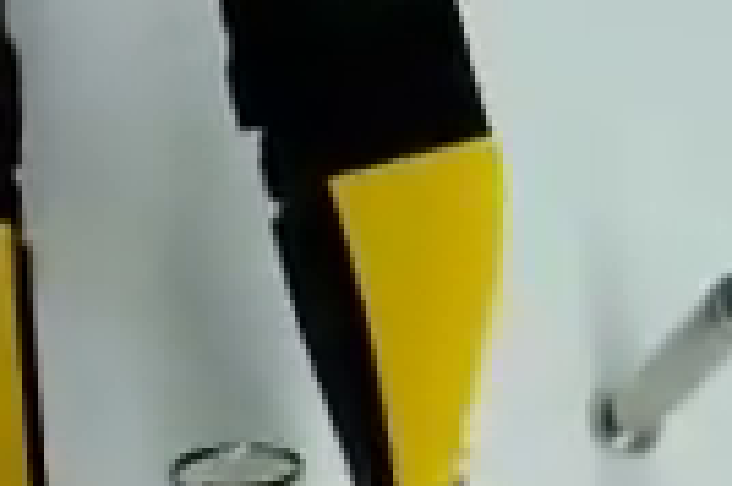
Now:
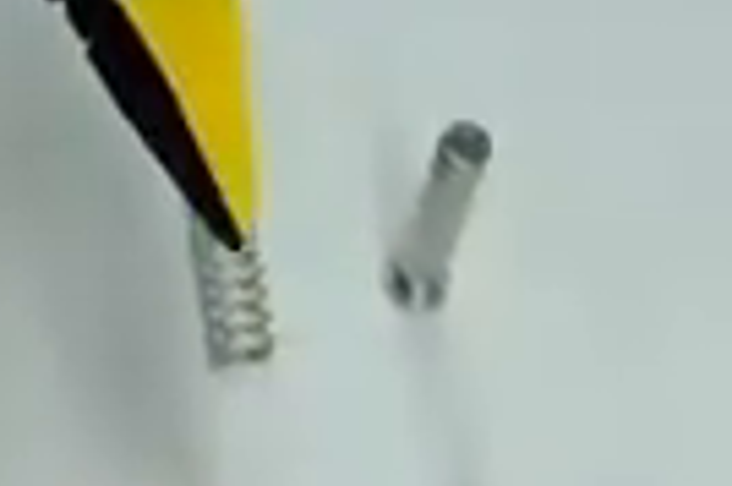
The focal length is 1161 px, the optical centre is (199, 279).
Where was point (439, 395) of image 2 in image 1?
out of view
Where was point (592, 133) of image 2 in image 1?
out of view
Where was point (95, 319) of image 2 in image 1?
[257, 425]
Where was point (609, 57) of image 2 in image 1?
out of view
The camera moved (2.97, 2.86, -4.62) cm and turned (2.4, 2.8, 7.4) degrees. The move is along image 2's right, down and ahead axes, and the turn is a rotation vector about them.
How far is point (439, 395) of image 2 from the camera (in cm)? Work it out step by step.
Match in image 1: out of view, so can't triangulate
Depth by eye ≈ 27.1 cm
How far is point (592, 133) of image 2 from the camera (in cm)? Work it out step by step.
Match in image 1: out of view, so can't triangulate
Depth by eye ≈ 31.5 cm
